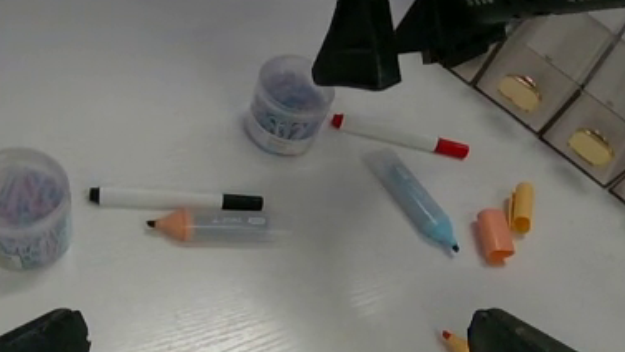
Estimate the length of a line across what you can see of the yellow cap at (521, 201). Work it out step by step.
True size ~ 4.3 cm
Edge pixels: (521, 183), (521, 233)
Size in pixels = 233 - 183 = 50 px
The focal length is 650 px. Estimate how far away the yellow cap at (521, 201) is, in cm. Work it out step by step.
Depth = focal length * true size / size in pixels = 650 * 4.3 / 50 = 55.9 cm
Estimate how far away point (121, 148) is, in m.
0.47
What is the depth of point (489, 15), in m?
0.36
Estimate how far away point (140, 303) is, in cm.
42.2
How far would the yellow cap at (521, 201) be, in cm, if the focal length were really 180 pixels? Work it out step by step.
Depth = focal length * true size / size in pixels = 180 * 4.3 / 50 = 15.5 cm
